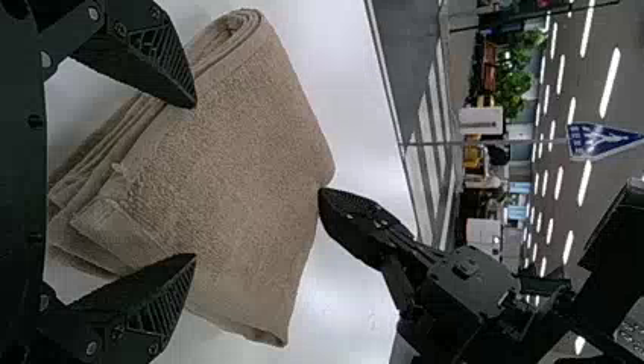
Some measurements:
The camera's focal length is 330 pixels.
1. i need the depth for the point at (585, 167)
Roughly 564.1 centimeters.
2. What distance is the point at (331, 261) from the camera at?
Roughly 43.4 centimeters.
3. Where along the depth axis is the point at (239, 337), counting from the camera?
Roughly 27.9 centimeters.
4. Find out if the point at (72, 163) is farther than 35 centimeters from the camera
Nope.
